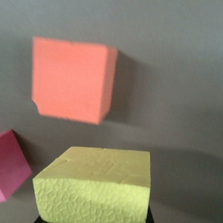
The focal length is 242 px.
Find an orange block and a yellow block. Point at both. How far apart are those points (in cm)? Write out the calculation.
Orange block: at (72, 81), depth ≈ 19.1 cm
Yellow block: at (95, 198), depth ≈ 11.7 cm
Gap in the image plane ≈ 7.7 cm
Depth gap = 19.1 - 11.7 = 7.4 cm
Straight-line distance = √(gap in the image plane² + depth gap²) = √(7.7² + 7.4²) = 10.7 cm
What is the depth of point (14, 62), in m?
0.256
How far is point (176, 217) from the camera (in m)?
0.283
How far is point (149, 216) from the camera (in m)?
0.139
